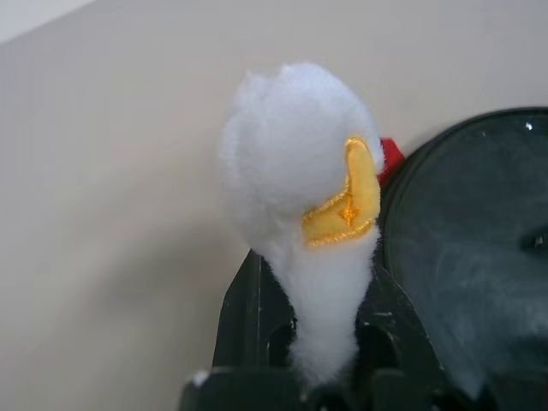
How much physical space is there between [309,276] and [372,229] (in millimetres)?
16

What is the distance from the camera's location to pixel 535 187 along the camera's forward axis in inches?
6.23

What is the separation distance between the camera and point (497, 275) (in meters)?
0.134

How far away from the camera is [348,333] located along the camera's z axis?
0.207 feet

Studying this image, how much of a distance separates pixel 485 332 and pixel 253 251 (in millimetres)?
106

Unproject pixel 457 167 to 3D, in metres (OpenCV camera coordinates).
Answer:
(0.086, -0.019, 0.157)

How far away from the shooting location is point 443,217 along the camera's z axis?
5.90 inches

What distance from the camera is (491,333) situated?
0.126 meters

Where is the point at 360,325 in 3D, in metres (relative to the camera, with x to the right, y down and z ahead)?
(0.016, 0.022, 0.062)

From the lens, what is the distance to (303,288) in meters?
0.064

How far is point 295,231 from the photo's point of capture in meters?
0.065

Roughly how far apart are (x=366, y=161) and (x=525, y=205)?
0.431ft

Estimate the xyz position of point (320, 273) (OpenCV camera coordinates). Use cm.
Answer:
(0.9, 1.2, 6.3)

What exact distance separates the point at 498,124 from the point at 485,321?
3.94 inches

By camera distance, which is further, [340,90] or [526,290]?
[526,290]

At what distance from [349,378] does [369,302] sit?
15mm

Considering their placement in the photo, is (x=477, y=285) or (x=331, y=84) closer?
(x=331, y=84)

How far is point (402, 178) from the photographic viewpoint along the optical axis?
6.09 inches

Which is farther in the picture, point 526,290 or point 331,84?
point 526,290

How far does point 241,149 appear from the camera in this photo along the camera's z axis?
0.067 metres
